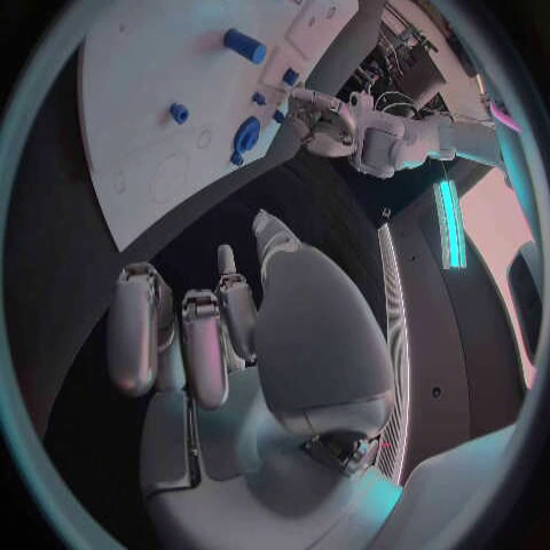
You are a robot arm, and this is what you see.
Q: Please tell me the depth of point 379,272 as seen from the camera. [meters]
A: Point 379,272 sits about 1.81 m away.
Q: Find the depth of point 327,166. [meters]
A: Estimated at 1.97 m.
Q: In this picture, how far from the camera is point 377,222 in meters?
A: That's 2.20 m.
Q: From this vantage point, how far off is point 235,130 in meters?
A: It's about 0.21 m away.
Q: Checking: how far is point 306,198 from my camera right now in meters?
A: That's 1.40 m.
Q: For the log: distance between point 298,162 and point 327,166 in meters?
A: Roughly 0.71 m in a straight line.
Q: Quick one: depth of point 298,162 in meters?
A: About 1.56 m from the camera.
